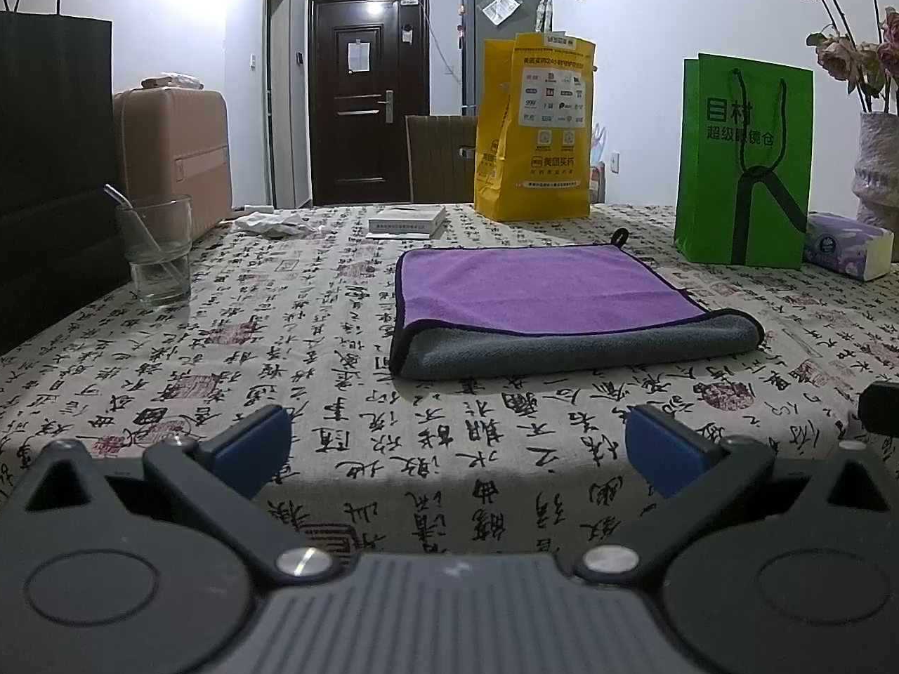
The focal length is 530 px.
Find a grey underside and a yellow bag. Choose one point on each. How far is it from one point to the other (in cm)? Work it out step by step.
Grey underside: at (437, 352), depth ≈ 35.7 cm
Yellow bag: at (534, 115), depth ≈ 78.0 cm
Offset across the image ≈ 33.2 cm
Depth offset = 78.0 - 35.7 = 42.3 cm
Straight-line distance = √(offset across the image² + depth offset²) = √(33.2² + 42.3²) = 53.8 cm
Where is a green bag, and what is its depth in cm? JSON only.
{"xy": [749, 115], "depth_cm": 56.4}
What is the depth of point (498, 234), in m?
0.762
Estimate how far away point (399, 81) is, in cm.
469.5
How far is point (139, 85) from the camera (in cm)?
257.0
